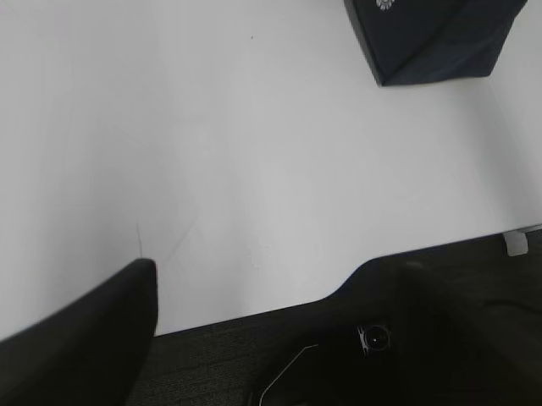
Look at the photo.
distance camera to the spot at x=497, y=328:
8.4 cm
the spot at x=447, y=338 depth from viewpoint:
8.9 cm
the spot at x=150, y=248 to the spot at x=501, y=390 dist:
24.7 cm
